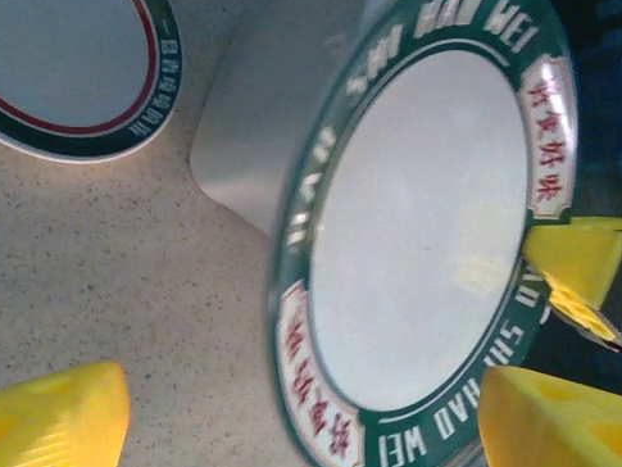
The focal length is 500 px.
What's the distance to the plate located at (423, 223) from the camera position in m? 0.182
Can you tell how far point (113, 415) is from the camera in m? 0.088
the camera and point (367, 232) more than 0.1 m apart? Reply YES or NO. YES
